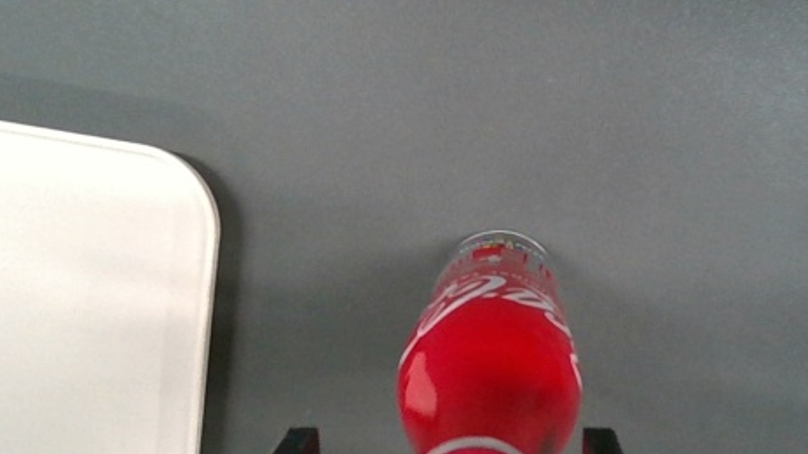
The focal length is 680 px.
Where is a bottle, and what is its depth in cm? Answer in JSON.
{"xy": [491, 393], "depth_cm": 15.6}
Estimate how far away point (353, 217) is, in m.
0.295
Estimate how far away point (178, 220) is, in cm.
29.4
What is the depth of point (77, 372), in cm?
30.8
